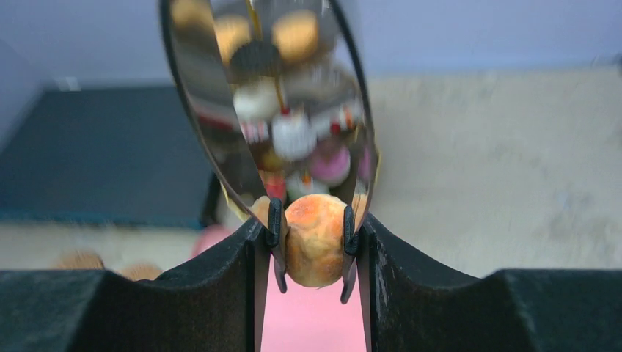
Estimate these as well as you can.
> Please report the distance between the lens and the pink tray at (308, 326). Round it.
about 16 inches
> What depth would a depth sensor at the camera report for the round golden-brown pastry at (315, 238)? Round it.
about 5 inches
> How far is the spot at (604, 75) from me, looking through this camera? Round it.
about 21 inches
